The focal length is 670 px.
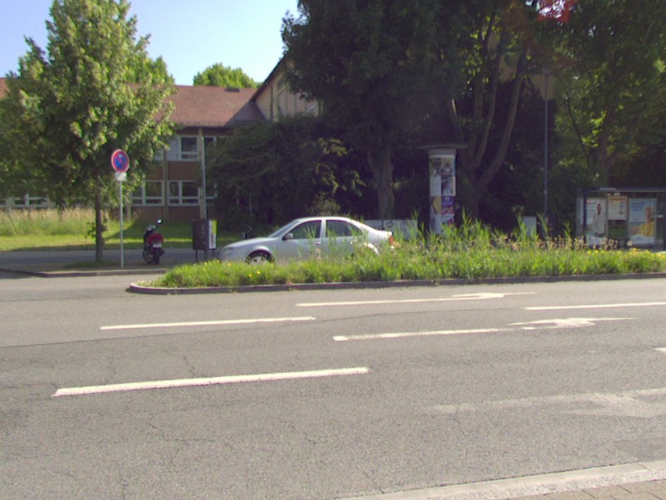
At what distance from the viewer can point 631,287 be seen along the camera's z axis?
41.6 feet

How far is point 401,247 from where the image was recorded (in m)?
13.9

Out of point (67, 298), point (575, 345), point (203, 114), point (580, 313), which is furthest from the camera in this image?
point (203, 114)

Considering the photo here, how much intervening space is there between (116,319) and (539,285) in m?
7.84

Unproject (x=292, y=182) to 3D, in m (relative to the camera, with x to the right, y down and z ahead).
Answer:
(-2.00, -3.30, 33.89)

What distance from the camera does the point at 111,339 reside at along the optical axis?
824 cm

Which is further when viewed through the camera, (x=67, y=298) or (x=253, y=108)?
(x=253, y=108)

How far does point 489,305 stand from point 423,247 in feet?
12.2

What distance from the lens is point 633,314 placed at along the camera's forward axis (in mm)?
9791

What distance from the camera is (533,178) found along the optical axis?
39418 mm

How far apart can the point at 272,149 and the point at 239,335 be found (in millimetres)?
27136

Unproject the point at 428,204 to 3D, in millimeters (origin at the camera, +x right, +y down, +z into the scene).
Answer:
(4707, -2175, 32821)

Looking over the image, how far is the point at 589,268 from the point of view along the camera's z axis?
14.3 meters

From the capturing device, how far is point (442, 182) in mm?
30116

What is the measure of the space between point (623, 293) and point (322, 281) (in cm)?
557

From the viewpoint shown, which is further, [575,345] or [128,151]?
[128,151]

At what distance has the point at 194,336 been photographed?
27.4 feet

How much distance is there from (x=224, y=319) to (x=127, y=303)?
2418 mm

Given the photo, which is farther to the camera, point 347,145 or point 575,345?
point 347,145

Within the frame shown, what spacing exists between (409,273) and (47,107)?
1099cm

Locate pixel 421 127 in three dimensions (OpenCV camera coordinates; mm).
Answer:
(5011, -6681, 37552)

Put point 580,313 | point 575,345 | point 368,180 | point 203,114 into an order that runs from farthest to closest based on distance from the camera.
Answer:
point 203,114, point 368,180, point 580,313, point 575,345

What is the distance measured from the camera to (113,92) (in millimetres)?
18913
